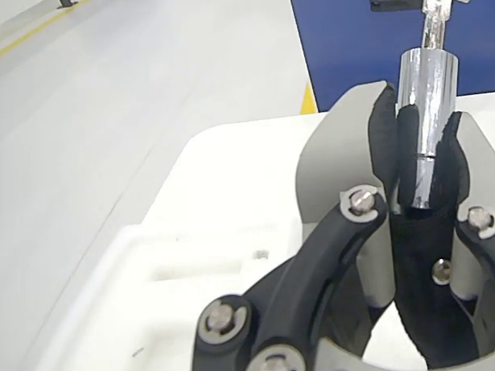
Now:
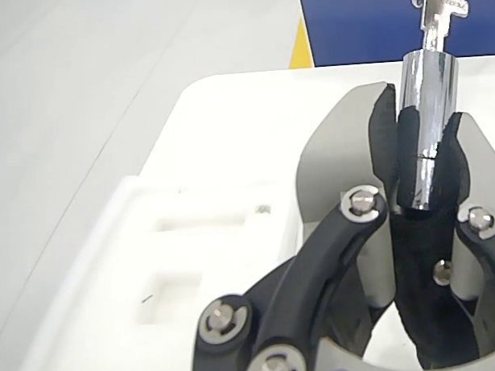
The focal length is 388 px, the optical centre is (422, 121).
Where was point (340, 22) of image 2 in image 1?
[342, 68]
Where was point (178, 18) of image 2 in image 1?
[192, 78]
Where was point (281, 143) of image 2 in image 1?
[282, 188]
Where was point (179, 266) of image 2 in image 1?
[172, 317]
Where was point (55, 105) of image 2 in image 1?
[69, 166]
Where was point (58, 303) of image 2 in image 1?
[49, 357]
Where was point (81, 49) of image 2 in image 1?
[98, 111]
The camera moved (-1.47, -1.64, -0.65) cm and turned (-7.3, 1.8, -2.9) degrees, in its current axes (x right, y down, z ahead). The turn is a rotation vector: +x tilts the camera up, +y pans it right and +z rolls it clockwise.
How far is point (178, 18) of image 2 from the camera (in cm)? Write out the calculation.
Same point in image 1: (192, 78)
Lens distortion: too large to triangulate
Depth ≈ 201.5 cm
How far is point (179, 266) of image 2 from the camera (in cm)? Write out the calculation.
Same point in image 1: (172, 317)
Lens distortion: too large to triangulate
Depth ≈ 36.4 cm
